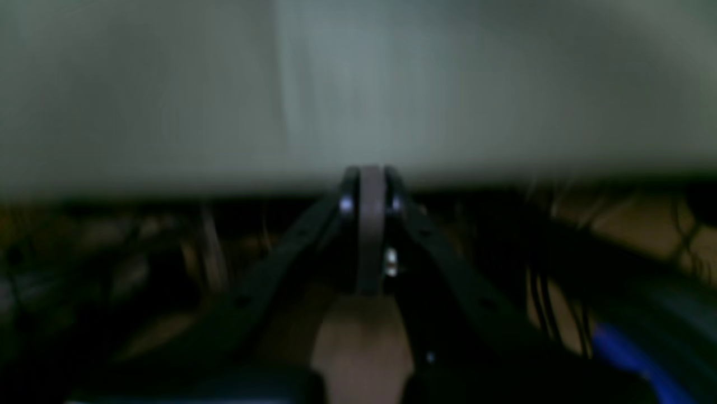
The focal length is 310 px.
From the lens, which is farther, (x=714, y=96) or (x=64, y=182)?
(x=64, y=182)

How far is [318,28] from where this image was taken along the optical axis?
0.403 feet

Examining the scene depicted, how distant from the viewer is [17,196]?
0.530ft

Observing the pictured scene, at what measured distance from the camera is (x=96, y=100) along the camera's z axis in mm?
142

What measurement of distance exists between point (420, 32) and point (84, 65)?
155 millimetres

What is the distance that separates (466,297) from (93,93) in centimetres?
18.4

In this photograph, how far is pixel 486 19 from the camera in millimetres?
120

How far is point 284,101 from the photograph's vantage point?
12.6 cm

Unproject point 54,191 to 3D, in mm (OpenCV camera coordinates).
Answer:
(-161, -7, 155)

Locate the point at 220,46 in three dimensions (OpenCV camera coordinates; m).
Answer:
(-0.060, -0.067, 0.127)

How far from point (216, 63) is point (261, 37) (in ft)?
0.077

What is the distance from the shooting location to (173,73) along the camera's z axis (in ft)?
0.431

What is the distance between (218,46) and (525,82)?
12.8cm

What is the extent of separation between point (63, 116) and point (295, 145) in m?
0.123

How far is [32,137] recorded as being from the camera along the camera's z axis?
0.151 meters

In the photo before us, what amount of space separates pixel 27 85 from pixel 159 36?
85 mm

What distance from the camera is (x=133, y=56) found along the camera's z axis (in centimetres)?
13.3

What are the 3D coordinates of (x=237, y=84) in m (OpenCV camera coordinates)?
(-0.054, -0.052, 0.130)

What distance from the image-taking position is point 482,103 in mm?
125
